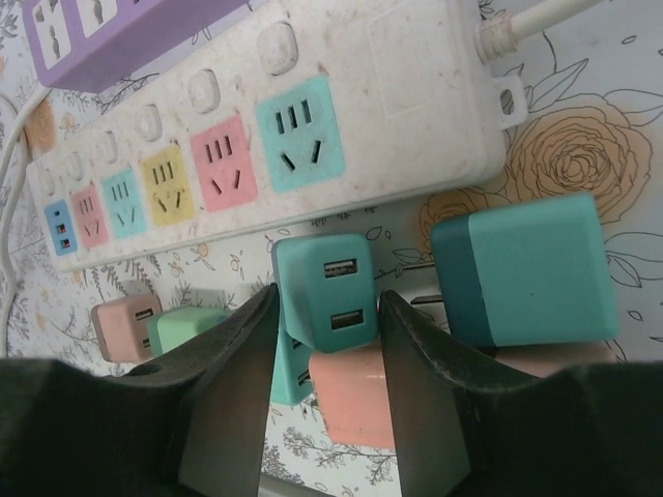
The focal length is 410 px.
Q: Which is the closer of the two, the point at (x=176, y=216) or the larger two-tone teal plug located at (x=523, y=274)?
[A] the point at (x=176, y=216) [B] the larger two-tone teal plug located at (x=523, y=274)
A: B
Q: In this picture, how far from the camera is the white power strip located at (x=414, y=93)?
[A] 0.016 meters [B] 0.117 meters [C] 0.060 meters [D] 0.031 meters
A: B
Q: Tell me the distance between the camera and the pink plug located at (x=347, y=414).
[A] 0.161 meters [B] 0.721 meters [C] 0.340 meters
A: A
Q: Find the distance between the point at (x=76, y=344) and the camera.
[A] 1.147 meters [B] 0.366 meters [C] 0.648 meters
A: B
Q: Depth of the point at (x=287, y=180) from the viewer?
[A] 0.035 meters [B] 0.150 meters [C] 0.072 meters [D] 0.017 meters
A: B
